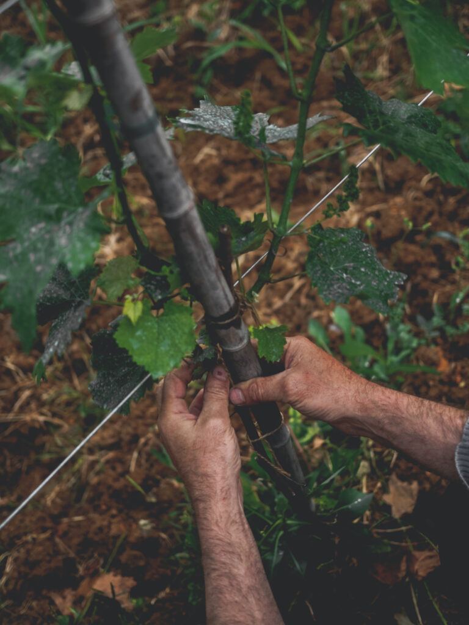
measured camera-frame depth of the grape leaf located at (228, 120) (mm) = 736
